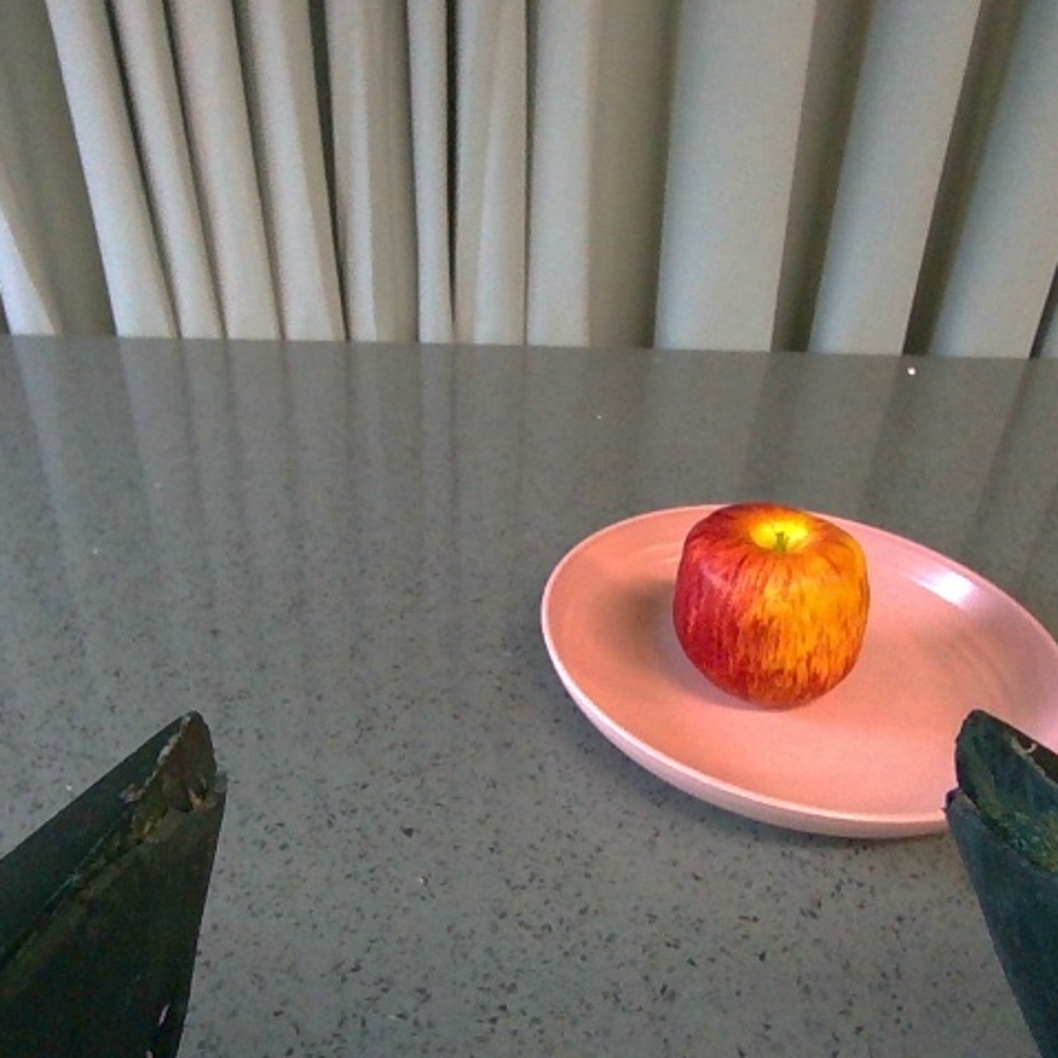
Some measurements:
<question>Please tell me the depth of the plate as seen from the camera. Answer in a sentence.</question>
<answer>The camera sees the plate at a depth of 31.9 centimetres.</answer>
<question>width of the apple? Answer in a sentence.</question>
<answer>In reality, the apple is 6.7 centimetres wide.</answer>
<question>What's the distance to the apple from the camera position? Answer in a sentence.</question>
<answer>The range from the camera to the apple is 29.6 centimetres.</answer>
